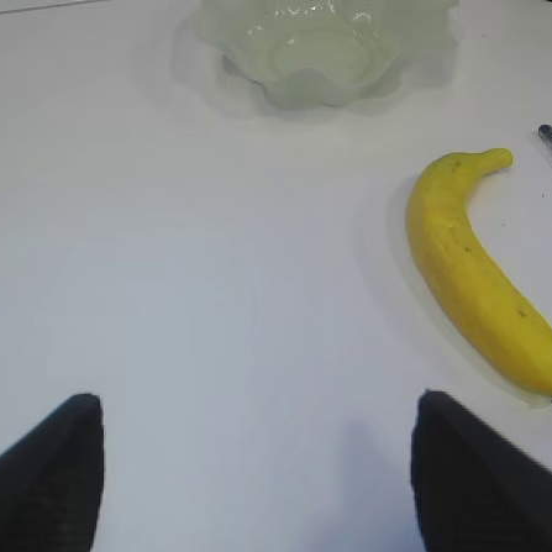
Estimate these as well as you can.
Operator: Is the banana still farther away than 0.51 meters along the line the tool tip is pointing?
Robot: No.
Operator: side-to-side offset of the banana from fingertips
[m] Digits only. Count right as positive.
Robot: 0.137
